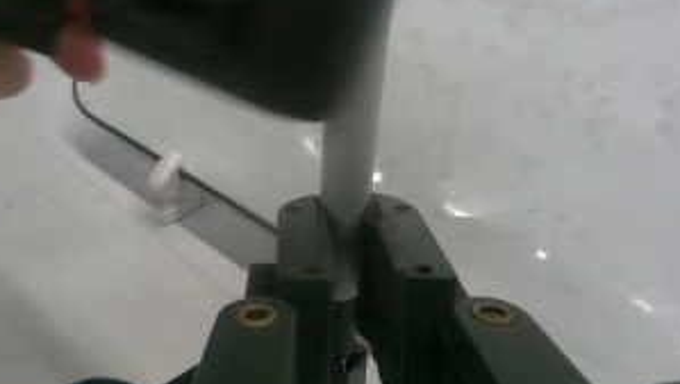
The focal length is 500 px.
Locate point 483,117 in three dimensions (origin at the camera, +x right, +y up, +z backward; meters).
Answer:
(0.057, 0.030, -0.206)

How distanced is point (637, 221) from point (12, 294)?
262 millimetres

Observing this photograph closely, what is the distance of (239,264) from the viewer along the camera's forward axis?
24.5 centimetres

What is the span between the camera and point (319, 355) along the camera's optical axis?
78 mm

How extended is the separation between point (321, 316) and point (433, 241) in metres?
0.025

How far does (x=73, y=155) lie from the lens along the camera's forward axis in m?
0.304

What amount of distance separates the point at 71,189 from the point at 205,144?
0.315ft

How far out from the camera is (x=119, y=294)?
225 millimetres

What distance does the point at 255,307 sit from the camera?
0.072 metres

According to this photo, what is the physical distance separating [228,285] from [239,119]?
0.083m

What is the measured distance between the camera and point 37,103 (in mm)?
350

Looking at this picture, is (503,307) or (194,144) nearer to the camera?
(503,307)

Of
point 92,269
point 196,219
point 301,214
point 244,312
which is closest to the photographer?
point 244,312

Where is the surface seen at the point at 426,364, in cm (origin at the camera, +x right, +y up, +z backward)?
(1.3, -2.7, -7.9)

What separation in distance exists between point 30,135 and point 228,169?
17.3cm

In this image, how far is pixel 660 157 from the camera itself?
0.593 feet

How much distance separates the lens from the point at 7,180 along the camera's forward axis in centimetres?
28.1

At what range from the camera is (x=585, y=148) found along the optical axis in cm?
19.0

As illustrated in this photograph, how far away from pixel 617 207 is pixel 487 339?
13.8cm

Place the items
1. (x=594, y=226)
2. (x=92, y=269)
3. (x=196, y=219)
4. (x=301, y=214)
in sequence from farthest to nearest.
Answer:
(x=196, y=219)
(x=92, y=269)
(x=594, y=226)
(x=301, y=214)

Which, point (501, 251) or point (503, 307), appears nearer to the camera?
point (503, 307)

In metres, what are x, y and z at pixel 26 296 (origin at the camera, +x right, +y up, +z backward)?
(-0.147, -0.049, -0.218)

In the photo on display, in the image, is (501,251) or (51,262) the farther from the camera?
(51,262)
